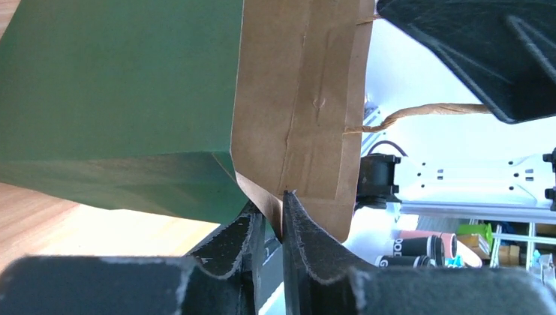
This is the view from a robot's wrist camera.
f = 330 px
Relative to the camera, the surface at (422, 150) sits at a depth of 83.1 centimeters.
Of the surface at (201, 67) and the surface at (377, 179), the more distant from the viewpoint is the surface at (377, 179).
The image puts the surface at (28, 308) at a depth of 3.0 centimeters.
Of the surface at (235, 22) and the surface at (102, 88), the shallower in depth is the surface at (235, 22).
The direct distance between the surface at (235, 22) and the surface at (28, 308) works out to 13.1 centimeters.
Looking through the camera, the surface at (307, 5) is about 24.3 centimeters away.
